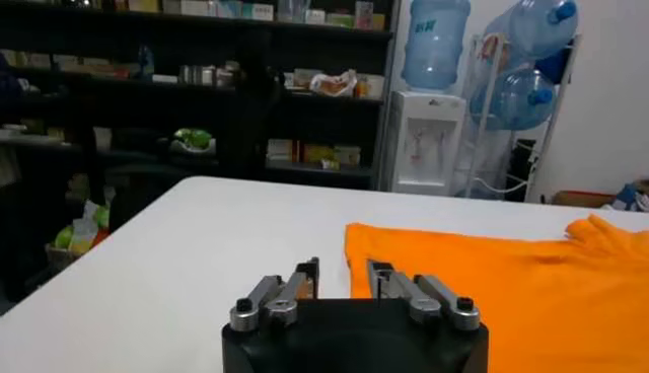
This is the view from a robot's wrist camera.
Question: how far away is the spot at <293, 22> from the spot at <227, 205>
[inches]
Answer: 51.8 inches

Question: If I drew a straight line from the spot at <437, 205> to the spot at <118, 281>, how long would it be (inches)?
Answer: 17.9 inches

Question: whether the spot at <161, 212> is farther from the viewer than the spot at <609, 38>
(yes/no)
Answer: No

Question: I'm checking: the spot at <118, 281> further than 6 inches from the camera? (yes/no)
Answer: Yes

Question: How far off is the spot at <523, 142> from whoever took this picture (inches)?
Answer: 73.1 inches

Question: For the spot at <437, 205> and the spot at <293, 22>, which is farther from the camera?
Answer: The spot at <293, 22>

Question: Estimate the distance from the camera to the spot at <227, 205>. [inches]
Answer: 19.6 inches

